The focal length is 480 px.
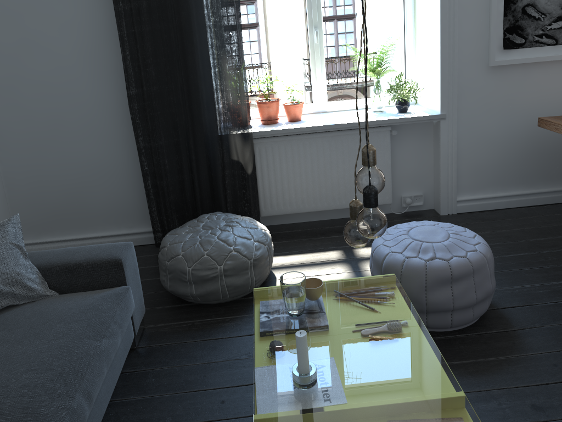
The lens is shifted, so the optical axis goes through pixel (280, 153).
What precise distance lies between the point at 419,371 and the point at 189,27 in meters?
8.53

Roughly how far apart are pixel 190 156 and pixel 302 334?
6.67 feet

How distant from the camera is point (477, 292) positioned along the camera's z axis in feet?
7.28

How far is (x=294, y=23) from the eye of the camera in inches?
146

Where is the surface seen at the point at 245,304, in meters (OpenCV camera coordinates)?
(-0.20, 0.83, 2.66)

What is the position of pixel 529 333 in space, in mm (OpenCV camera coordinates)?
(1141, 826, 2215)

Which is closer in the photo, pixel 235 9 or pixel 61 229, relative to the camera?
pixel 235 9

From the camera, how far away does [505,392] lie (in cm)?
189

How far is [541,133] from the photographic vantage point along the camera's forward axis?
3530 mm

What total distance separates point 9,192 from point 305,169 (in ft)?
6.91

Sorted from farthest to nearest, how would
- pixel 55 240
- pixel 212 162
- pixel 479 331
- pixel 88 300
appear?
1. pixel 55 240
2. pixel 212 162
3. pixel 479 331
4. pixel 88 300

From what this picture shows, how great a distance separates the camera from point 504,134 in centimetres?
352

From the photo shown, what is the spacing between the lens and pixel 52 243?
3515 mm

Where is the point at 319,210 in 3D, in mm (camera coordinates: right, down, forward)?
(284, 423, 3599)

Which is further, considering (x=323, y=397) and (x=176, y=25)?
(x=323, y=397)

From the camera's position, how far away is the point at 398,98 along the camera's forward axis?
3.61m

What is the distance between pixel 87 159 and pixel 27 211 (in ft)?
1.97

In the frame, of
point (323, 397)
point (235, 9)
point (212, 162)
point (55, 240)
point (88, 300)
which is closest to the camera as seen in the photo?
point (88, 300)

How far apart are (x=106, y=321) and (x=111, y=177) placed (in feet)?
5.40

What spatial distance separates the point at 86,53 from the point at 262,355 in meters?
9.38

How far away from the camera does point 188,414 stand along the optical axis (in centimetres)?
191

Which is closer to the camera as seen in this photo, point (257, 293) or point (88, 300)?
point (88, 300)

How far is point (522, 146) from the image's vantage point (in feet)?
11.6
